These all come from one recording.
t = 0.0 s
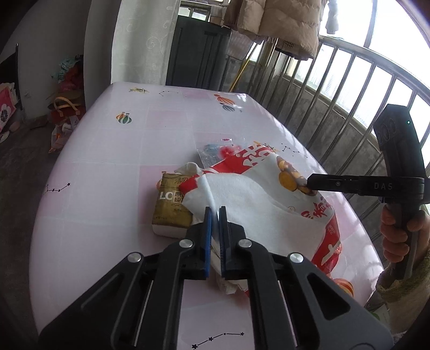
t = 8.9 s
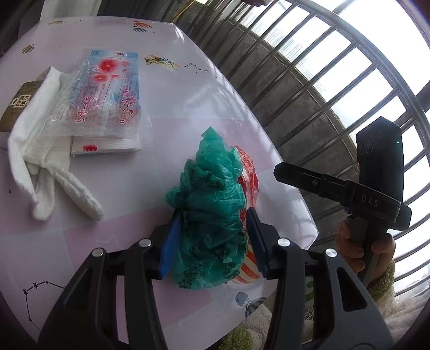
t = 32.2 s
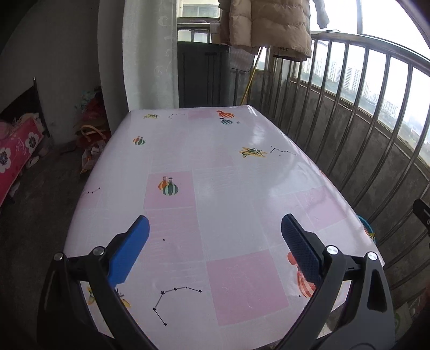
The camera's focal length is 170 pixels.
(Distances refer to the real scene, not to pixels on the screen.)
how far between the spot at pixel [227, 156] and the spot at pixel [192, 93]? 75.5 cm.
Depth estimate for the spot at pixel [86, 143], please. 99.0 cm.
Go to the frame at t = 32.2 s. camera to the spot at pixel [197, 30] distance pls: 109.5 cm.
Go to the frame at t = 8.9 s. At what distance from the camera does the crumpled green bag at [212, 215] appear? 10.6 cm.
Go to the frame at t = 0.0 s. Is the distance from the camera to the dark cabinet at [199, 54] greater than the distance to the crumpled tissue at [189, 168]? Yes.
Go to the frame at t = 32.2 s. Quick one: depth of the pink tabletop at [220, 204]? 28.7 cm.
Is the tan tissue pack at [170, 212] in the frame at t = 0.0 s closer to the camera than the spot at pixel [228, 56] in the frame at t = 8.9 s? Yes.
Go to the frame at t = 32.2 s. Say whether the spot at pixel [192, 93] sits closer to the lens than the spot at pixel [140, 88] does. No.
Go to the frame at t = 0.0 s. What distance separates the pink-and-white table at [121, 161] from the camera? 22.4 cm.
